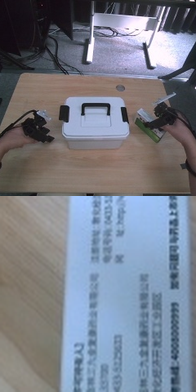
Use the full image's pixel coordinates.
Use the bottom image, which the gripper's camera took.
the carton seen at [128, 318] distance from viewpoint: 4.0 inches.
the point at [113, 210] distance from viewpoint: 4.3 inches.
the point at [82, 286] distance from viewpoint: 4.2 inches.
